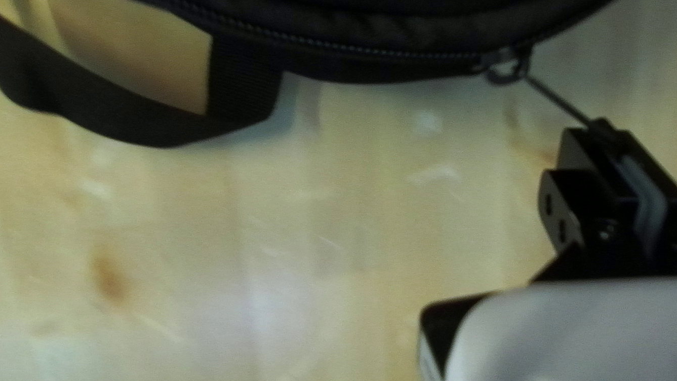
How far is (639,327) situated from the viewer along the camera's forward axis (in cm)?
7.0

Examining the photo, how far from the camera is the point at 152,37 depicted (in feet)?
0.626

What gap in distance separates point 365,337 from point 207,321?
0.068 meters

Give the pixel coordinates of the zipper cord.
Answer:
(559, 98)

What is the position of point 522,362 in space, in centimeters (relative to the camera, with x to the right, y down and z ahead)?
(2.4, 2.2, 6.8)

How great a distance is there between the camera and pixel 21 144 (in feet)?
0.653

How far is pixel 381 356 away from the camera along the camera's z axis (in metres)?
0.244

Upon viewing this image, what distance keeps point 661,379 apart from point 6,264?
22.1cm

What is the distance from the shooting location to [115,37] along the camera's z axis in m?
0.190

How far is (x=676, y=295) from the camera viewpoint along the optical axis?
74 millimetres

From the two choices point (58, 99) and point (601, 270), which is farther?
point (58, 99)

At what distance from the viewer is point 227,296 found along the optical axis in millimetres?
227

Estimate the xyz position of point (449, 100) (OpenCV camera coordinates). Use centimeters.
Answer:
(4.5, -3.6, 20.8)

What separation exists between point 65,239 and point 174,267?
4.0cm

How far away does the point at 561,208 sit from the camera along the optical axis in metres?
0.128

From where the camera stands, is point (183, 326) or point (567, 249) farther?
point (183, 326)

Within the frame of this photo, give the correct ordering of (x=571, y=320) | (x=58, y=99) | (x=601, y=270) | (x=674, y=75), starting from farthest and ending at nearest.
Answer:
(x=674, y=75)
(x=58, y=99)
(x=601, y=270)
(x=571, y=320)

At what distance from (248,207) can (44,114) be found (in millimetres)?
78
